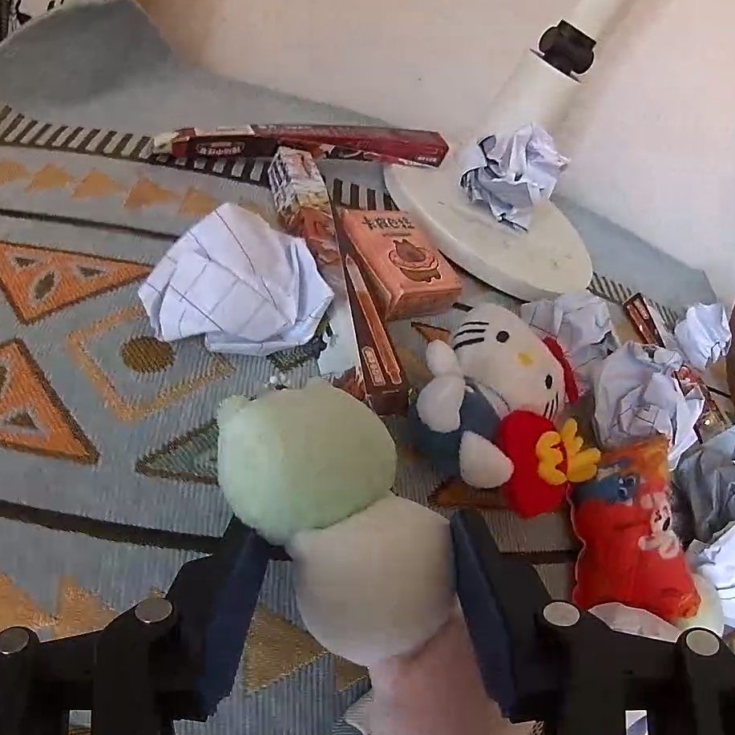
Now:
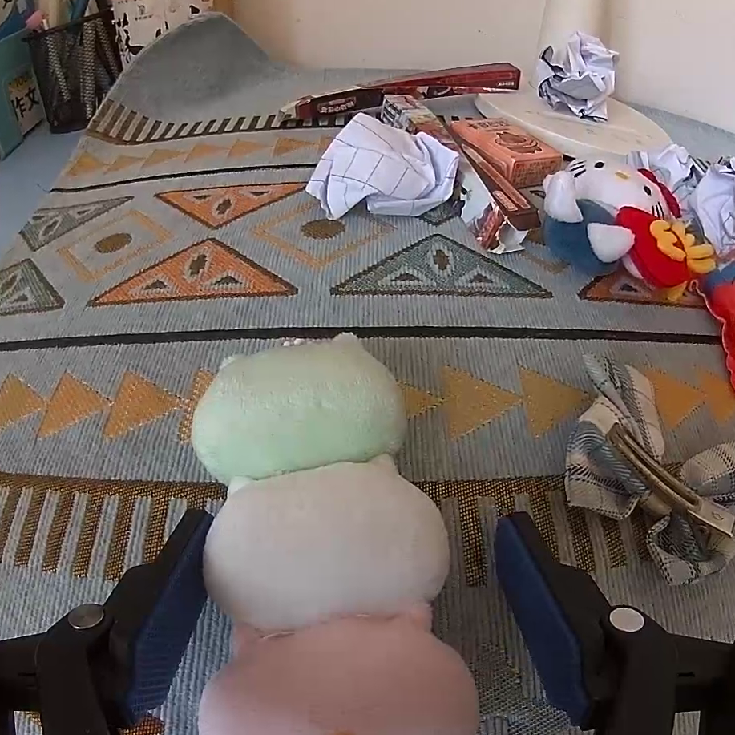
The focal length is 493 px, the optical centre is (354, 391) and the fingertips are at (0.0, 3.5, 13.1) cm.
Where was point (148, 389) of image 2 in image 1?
out of view
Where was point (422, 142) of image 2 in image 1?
[296, 254]
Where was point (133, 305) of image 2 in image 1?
out of view
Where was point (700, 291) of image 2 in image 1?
[568, 498]
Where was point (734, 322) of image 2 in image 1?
[595, 552]
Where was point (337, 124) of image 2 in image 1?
[213, 174]
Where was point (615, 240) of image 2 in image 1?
[490, 468]
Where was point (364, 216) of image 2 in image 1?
[199, 347]
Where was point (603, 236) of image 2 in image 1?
[477, 458]
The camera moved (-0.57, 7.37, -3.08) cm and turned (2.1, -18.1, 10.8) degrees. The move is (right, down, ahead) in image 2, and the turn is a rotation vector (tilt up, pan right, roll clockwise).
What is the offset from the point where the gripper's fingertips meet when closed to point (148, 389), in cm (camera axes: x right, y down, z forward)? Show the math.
Same point in image 1: out of view, so can't triangulate
Depth by eye ≈ 15.3 cm
Right of the camera ≈ -6.8 cm
Down from the camera ≈ -0.1 cm
From the fingertips = (right, down, depth) − fingertips = (-6.8, -0.1, 15.3) − (0.0, 3.5, 13.1) = (-6.8, -3.6, 2.2) cm
If I closed now, would that point be between the fingertips? no
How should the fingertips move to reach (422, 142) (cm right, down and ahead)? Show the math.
Same point in image 1: (296, 254)
Lens distortion: too large to triangulate
Depth by eye ≈ 21.2 cm
Right of the camera ≈ 3.2 cm
Down from the camera ≈ -11.9 cm
From the fingertips = (right, down, depth) − fingertips = (3.2, -11.9, 21.2) − (0.0, 3.5, 13.1) = (3.2, -15.4, 8.1) cm
If I closed now, would that point be between the fingertips? no
